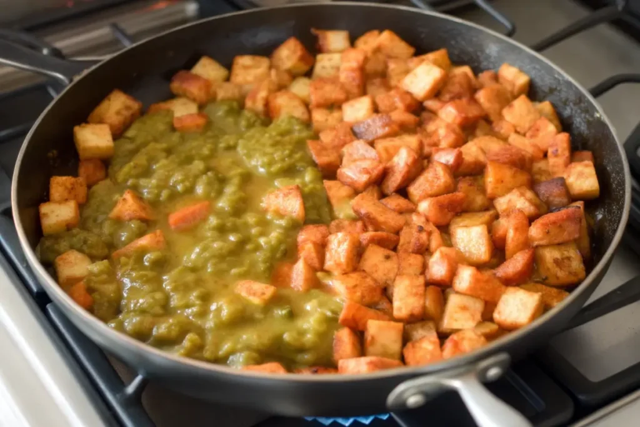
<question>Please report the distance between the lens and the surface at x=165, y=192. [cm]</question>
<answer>Approximately 46.2 centimeters.</answer>
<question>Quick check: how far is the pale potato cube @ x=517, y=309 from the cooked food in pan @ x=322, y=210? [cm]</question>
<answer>Approximately 10.6 centimeters.</answer>
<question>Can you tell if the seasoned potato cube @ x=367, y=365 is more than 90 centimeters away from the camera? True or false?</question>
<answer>False.</answer>
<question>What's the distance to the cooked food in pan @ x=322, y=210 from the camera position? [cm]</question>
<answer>Approximately 46.8 centimeters.</answer>
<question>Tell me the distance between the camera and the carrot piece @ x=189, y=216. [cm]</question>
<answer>Approximately 45.5 centimeters.</answer>
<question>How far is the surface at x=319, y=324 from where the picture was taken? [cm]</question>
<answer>Approximately 40.9 centimeters.</answer>
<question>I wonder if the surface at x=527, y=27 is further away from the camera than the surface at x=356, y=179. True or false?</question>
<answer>True.</answer>
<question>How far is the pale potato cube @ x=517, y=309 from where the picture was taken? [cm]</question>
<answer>Approximately 41.1 centimeters.</answer>
